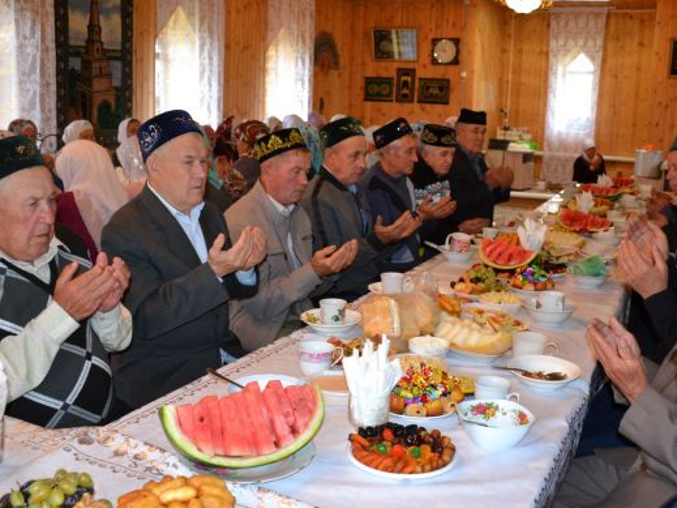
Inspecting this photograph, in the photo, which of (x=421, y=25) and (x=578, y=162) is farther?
(x=421, y=25)

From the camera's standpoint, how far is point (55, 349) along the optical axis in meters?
2.05

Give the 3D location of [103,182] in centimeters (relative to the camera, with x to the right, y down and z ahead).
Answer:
(-158, -49, 492)

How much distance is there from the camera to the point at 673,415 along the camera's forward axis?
1962 mm

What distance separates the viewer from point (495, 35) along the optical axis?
14.5 metres

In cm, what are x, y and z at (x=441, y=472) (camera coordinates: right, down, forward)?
(24, 50, 163)

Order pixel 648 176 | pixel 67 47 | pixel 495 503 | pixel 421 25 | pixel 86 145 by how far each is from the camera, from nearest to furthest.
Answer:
pixel 495 503 < pixel 86 145 < pixel 67 47 < pixel 648 176 < pixel 421 25

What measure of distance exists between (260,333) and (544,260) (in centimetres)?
170

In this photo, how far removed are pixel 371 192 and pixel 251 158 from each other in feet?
5.35

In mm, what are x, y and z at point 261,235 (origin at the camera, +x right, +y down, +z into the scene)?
(-292, -70, 2754)

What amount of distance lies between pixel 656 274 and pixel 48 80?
6848mm

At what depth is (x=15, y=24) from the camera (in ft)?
24.4

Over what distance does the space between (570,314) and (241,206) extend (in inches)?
65.2

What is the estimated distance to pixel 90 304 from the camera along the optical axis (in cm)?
208

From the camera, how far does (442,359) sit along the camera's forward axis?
2.41 meters

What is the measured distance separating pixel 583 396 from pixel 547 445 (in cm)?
43

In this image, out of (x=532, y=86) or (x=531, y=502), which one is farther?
(x=532, y=86)

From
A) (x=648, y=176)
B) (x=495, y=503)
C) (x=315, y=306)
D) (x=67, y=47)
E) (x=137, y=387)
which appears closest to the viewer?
(x=495, y=503)

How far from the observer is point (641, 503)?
2.03 metres

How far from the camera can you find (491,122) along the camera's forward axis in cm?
1499

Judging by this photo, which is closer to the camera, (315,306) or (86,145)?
(315,306)

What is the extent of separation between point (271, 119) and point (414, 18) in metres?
4.84

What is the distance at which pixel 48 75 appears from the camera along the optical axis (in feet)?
25.5
